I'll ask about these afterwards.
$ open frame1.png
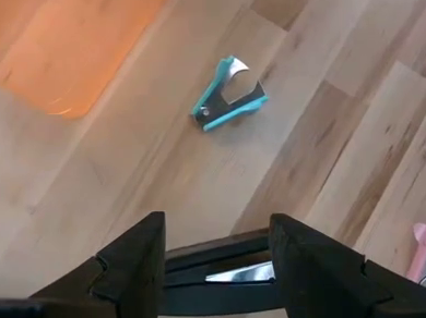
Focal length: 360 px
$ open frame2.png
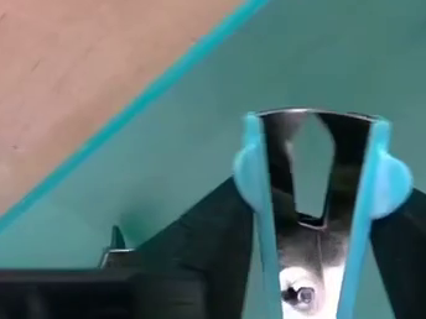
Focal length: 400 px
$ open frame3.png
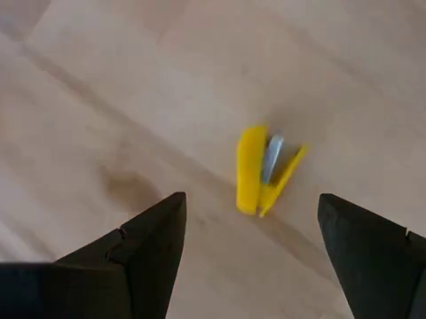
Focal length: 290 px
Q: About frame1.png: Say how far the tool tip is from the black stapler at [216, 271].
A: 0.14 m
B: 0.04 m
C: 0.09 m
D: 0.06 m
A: A
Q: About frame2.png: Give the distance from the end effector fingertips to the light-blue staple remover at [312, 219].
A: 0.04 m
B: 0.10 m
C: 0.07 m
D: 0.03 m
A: D
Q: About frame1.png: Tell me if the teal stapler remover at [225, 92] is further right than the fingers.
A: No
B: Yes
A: B
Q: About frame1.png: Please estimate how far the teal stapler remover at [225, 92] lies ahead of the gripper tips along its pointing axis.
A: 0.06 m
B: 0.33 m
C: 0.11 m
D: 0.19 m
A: D
